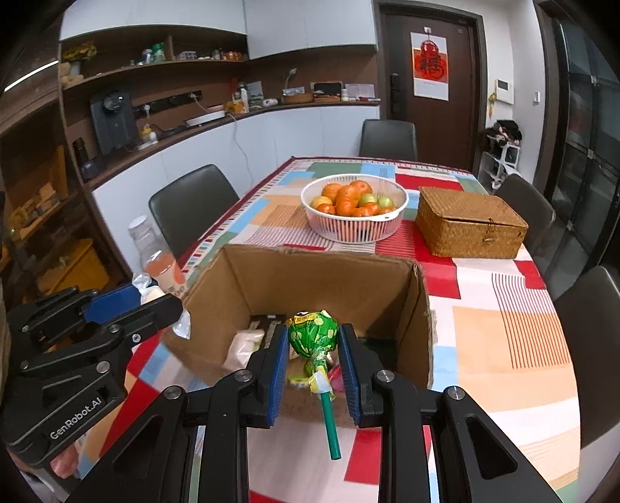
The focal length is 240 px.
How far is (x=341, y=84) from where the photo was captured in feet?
5.148

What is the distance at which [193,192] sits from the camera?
80.5 centimetres

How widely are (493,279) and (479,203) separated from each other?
18.2 cm

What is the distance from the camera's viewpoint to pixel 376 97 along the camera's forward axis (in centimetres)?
157.4

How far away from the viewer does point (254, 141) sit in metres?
1.560

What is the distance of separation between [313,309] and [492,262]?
416mm

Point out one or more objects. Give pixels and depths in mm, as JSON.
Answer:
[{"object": "green lollipop", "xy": [314, 333], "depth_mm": 106}]

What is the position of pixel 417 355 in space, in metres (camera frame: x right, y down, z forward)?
(0.091, 0.078, 0.184)

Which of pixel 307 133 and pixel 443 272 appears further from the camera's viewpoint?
pixel 307 133

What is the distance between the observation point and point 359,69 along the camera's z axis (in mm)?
1463

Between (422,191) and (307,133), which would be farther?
(307,133)

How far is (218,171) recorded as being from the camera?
89.3 centimetres

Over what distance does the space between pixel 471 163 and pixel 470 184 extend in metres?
1.491

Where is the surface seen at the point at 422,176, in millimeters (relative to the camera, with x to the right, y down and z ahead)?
(423, -351, 812)

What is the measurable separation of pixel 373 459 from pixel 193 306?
0.881ft

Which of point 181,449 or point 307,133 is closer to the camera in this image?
point 181,449

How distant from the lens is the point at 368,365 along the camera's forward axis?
0.082m

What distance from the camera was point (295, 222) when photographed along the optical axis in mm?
597
